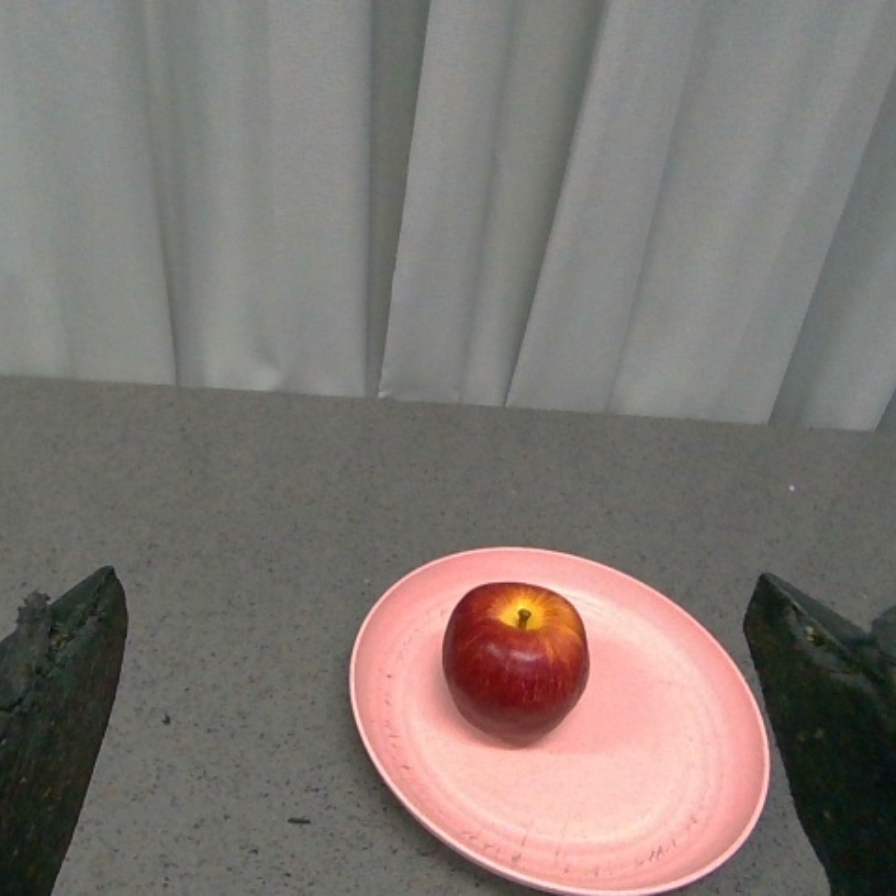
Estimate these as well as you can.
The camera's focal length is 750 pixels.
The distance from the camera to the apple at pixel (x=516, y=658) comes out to 372 mm.
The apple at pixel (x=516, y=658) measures 75 mm across.
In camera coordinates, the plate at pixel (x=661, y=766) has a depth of 398 mm.
